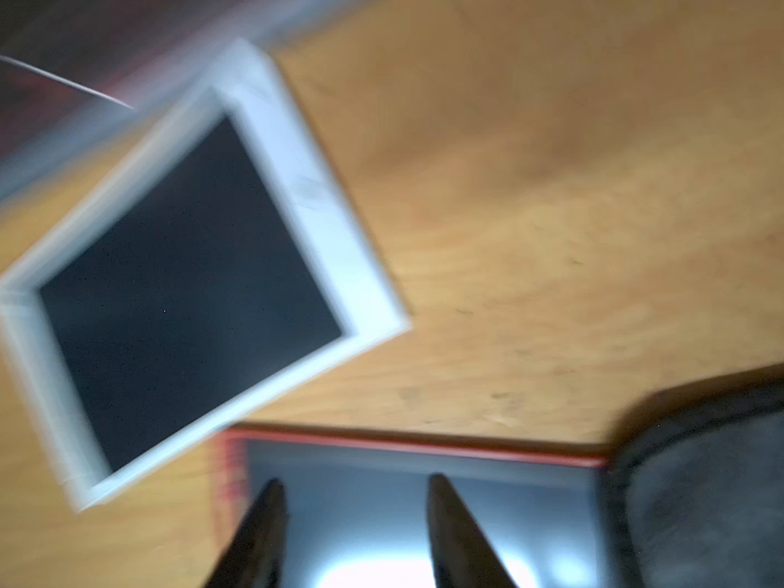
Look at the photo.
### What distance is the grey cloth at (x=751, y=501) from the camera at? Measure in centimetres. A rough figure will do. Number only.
13

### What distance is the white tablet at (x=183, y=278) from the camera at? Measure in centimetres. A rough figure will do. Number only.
22

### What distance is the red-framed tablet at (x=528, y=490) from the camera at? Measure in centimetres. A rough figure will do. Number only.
17

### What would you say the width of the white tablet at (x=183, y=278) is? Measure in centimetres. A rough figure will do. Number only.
16

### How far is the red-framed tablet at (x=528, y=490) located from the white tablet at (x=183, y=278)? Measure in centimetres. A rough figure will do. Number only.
20

